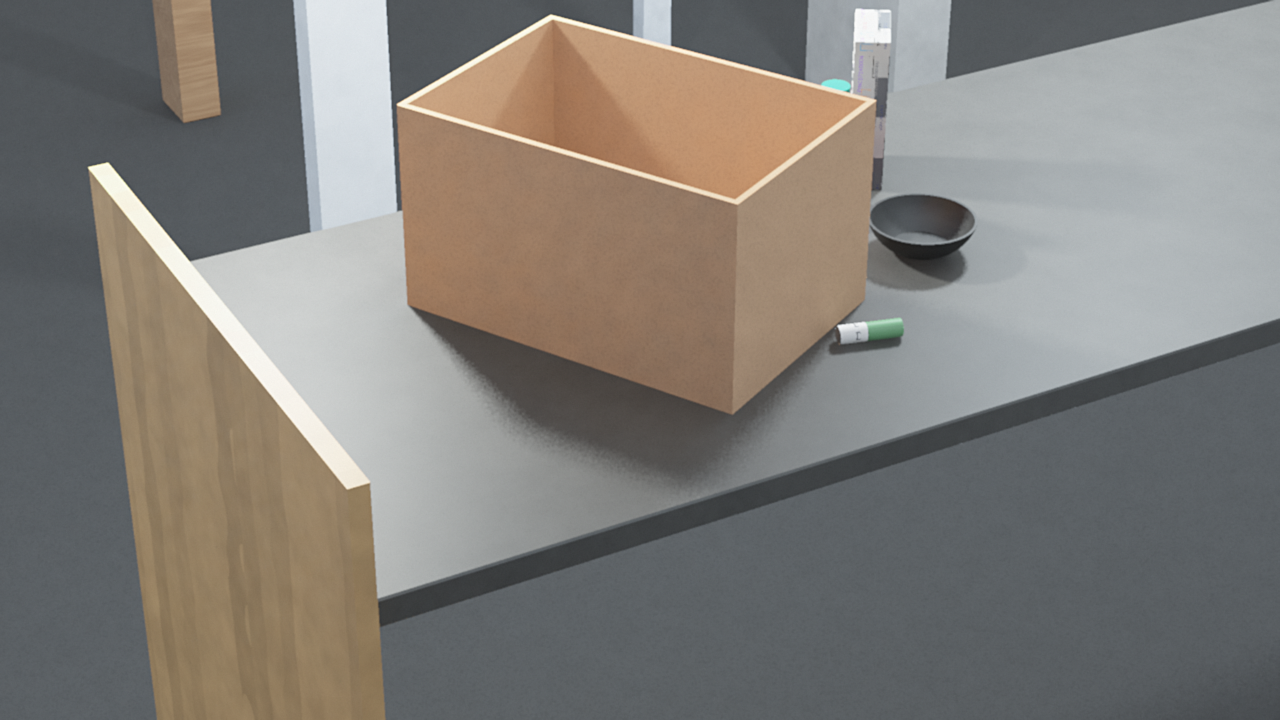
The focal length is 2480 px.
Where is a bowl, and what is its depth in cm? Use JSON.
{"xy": [922, 225], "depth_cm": 261.6}
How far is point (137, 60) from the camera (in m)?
5.157
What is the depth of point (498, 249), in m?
2.381
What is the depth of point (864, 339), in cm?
241.6
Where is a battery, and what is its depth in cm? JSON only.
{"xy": [869, 331], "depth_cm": 241.3}
